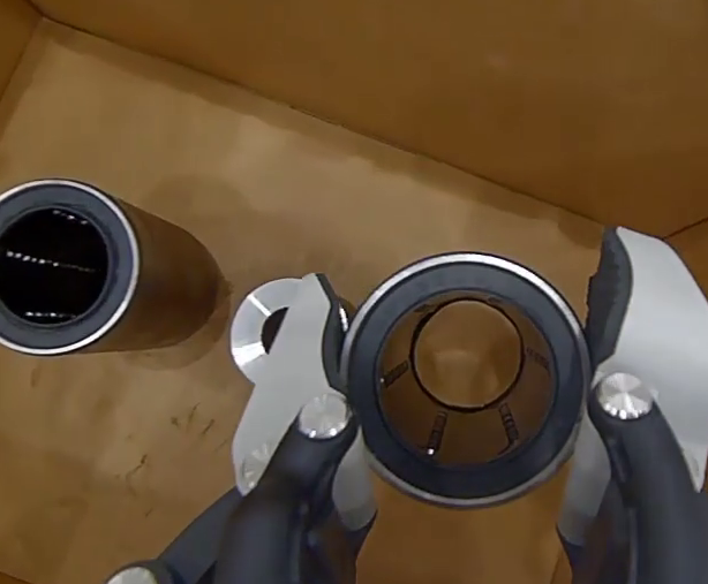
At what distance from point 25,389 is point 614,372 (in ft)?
0.793

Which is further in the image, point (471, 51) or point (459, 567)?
point (459, 567)

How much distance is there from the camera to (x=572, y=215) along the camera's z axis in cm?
22.5

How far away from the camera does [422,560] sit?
0.730ft

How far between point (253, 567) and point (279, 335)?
0.159 feet

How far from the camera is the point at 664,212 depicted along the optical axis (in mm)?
187

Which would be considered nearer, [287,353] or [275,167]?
[287,353]

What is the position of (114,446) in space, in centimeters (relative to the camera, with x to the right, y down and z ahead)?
(-9.4, 6.1, 24.2)

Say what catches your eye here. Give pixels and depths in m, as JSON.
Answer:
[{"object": "darker cylinder", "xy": [50, 267], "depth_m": 0.196}, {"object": "hollow metal cylinder", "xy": [467, 487], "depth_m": 0.105}]

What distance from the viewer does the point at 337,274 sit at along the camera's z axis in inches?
9.32

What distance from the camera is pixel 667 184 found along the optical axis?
0.542ft

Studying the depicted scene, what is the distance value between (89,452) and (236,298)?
8.2 cm

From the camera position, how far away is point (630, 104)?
0.430 feet

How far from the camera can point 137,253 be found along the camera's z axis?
175 mm

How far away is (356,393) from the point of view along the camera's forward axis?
11.0 cm

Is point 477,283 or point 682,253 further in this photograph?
point 682,253

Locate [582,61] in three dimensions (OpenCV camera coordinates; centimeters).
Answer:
(5.3, -5.6, 12.3)

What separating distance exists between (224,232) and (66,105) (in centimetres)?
8.7
